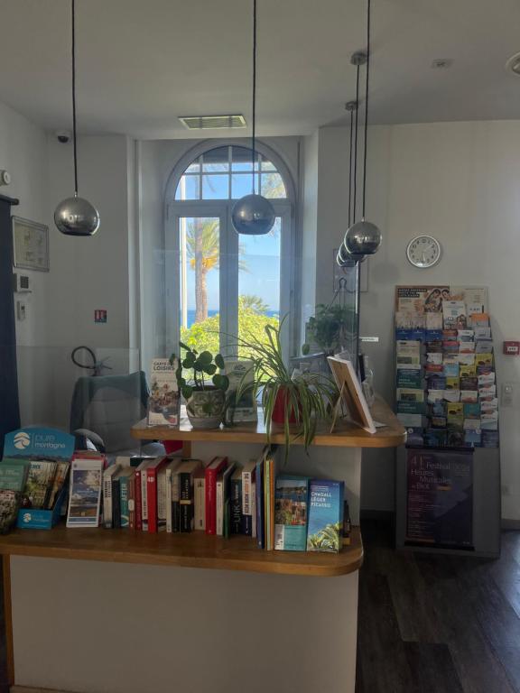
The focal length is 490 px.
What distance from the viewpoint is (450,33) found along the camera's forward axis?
2395 millimetres

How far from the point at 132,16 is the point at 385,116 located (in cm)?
185

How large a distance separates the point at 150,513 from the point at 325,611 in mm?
744

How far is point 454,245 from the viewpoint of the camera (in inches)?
141

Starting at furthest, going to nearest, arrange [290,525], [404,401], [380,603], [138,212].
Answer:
[138,212] > [404,401] > [380,603] > [290,525]

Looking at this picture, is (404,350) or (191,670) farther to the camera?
(404,350)

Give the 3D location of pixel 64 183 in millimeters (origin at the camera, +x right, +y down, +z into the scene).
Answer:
(-1574, -1312, 3975)

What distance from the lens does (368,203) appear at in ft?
12.0

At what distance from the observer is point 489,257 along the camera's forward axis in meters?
3.56

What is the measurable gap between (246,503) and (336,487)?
321mm

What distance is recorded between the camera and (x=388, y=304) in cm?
366

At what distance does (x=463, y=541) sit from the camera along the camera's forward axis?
10.4 feet

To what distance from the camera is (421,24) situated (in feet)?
7.64

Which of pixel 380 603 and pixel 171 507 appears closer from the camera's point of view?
pixel 171 507

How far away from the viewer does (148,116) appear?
352 centimetres

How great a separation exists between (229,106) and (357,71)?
0.95 metres

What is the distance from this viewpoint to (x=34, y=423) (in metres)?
3.70

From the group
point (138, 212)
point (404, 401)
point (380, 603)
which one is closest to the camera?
point (380, 603)

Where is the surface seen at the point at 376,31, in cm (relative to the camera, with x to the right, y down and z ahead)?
(56, -153, 239)

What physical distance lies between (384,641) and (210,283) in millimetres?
3133

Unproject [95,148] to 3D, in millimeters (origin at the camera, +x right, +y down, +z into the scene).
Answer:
(-1323, -1591, 3965)

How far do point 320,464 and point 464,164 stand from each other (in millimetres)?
2720

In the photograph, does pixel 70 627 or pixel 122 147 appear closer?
pixel 70 627
